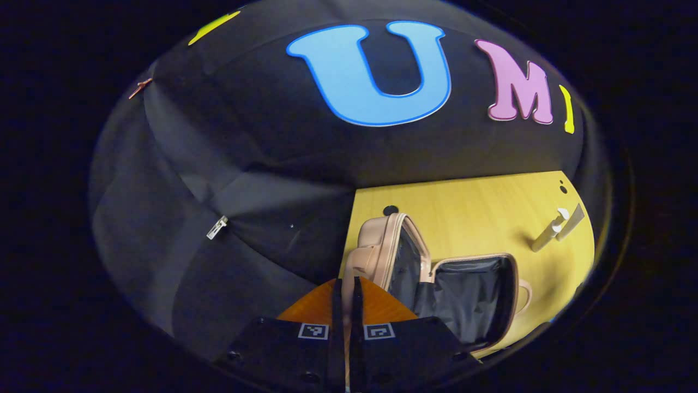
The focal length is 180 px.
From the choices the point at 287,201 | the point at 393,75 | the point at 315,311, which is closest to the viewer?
the point at 315,311

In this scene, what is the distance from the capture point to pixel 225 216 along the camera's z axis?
450 millimetres

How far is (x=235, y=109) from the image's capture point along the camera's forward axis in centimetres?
31.7

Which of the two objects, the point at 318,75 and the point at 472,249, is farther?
the point at 472,249

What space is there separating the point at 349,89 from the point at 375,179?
34.8 centimetres

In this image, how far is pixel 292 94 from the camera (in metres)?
0.308

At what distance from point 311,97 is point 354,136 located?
0.511ft

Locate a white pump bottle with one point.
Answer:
(546, 235)

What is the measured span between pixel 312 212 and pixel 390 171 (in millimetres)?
348

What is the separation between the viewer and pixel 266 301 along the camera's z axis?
0.439 m

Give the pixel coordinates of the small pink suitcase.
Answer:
(377,248)

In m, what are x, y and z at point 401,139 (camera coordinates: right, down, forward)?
(0.125, -0.179, 0.424)

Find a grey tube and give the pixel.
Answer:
(571,222)

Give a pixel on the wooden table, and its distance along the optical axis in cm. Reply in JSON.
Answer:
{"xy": [469, 210], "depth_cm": 49.8}

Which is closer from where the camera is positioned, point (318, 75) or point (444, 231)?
point (318, 75)

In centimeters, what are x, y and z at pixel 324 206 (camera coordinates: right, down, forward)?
(-11.3, 2.9, 69.3)

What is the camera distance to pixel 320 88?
30.0 centimetres

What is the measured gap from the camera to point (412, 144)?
0.439 m

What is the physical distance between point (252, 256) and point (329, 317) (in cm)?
52.5

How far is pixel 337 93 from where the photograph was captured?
0.311 m

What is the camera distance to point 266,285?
0.461 meters
